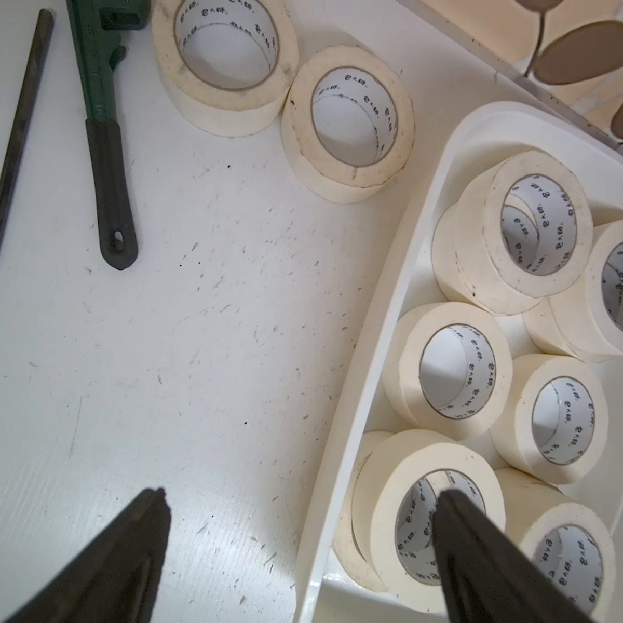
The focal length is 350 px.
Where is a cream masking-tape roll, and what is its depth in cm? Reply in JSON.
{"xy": [347, 124], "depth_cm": 33.2}
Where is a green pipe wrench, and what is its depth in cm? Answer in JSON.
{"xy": [112, 20], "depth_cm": 27.4}
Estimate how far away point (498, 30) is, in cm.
37.7
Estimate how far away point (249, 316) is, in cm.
30.4
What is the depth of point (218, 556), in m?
0.290
